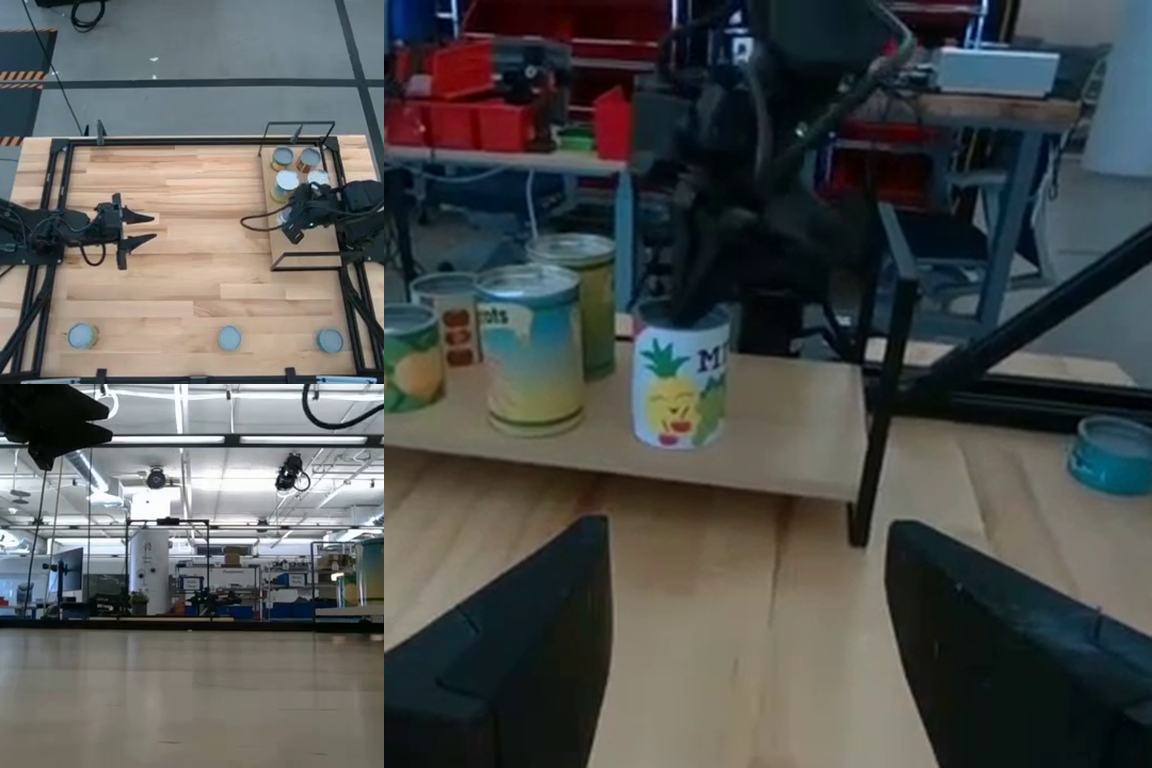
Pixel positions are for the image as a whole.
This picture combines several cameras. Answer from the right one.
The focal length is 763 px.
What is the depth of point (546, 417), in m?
0.508
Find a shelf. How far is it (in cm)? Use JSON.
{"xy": [766, 435], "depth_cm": 52.9}
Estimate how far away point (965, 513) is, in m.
0.539
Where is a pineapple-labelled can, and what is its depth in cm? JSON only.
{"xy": [681, 384], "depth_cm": 48.0}
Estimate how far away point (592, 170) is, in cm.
219.2
